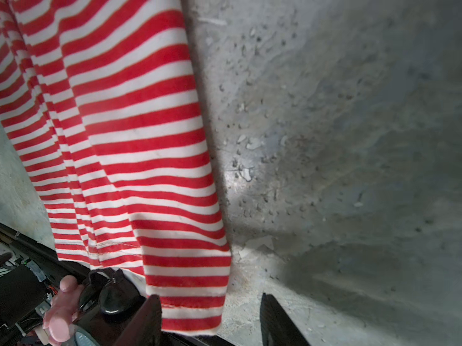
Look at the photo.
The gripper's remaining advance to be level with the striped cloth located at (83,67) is 49 mm.
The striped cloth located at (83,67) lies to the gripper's left.
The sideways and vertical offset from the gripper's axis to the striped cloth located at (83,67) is 56 mm to the left and 89 mm up.
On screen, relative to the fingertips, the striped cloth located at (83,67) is higher.
